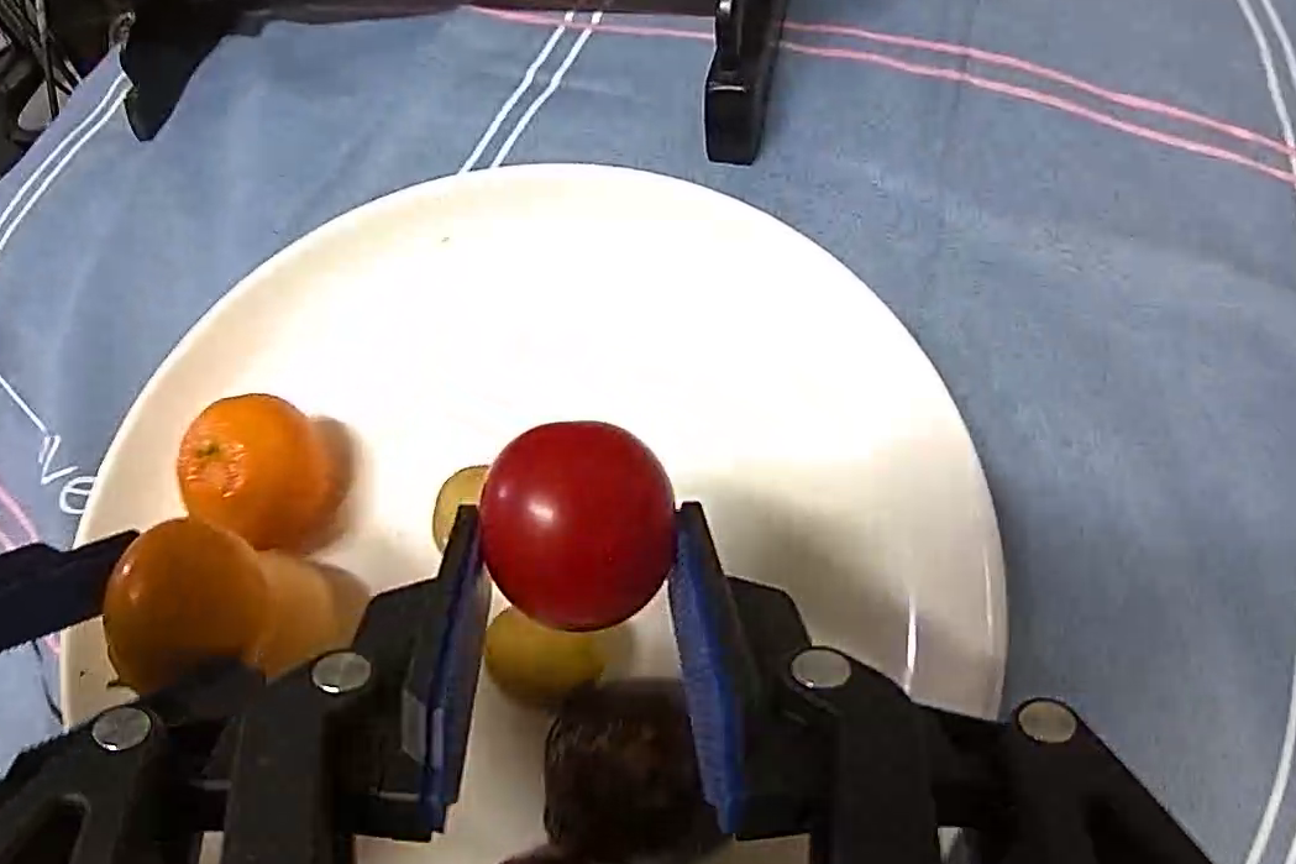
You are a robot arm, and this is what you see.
What's the range from the camera to the orange fruit located at (193,596)? Roughly is fine.
Answer: ~13 cm
Would a 1 cm slot accommodate the red tomato located at (577,512) widthwise?
Answer: No
Camera-to-red tomato located at (577,512) range? Roughly is fine.
Answer: ~11 cm
